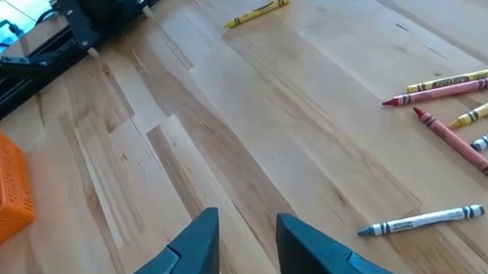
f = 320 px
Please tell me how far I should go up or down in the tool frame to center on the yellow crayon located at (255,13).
up by 10.2 centimetres

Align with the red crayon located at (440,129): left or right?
right

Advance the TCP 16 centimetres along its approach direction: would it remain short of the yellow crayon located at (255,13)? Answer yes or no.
yes

